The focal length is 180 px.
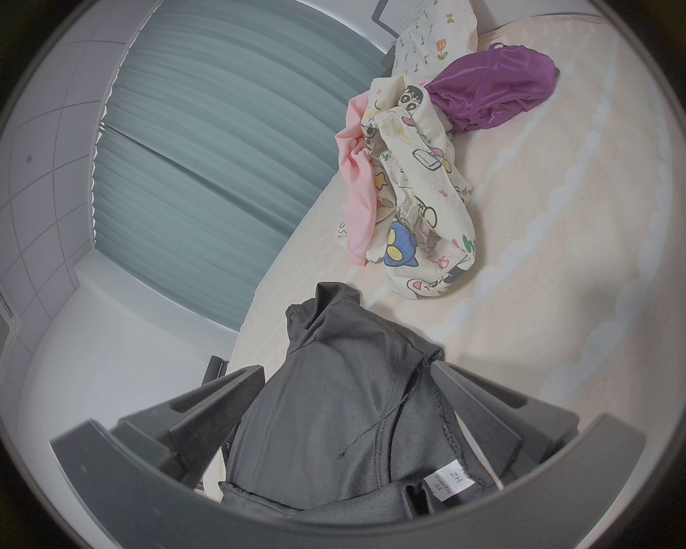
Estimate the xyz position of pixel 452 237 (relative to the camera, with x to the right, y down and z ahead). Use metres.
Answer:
(0.068, -0.023, 0.105)

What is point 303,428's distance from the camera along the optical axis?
0.585ft

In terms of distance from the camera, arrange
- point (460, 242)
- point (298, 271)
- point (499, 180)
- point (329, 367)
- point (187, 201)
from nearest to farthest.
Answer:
point (460, 242)
point (499, 180)
point (329, 367)
point (298, 271)
point (187, 201)

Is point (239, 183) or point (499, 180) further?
point (239, 183)

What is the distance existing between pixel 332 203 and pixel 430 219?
0.559 meters

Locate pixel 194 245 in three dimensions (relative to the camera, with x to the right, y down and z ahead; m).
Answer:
(-1.504, -0.289, 1.555)

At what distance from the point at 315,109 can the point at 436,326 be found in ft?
5.136

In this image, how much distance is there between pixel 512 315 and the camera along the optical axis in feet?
0.281

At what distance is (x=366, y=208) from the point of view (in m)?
0.201

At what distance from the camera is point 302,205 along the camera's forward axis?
1.476m

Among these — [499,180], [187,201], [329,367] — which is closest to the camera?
[499,180]

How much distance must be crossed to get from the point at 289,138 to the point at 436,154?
144.1 centimetres

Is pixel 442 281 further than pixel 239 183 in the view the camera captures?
No

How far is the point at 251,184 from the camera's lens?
4.347ft

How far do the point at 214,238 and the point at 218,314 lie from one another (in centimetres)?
114.3

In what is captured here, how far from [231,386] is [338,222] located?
1.433 ft

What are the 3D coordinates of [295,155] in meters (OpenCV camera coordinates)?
(-0.364, -0.902, 1.238)

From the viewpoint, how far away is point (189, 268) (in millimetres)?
1689

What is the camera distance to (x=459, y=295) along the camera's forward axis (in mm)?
123

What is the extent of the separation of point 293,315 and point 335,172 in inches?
52.47

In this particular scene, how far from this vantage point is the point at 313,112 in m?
1.070

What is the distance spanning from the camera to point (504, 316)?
90mm

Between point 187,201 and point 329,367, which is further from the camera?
point 187,201
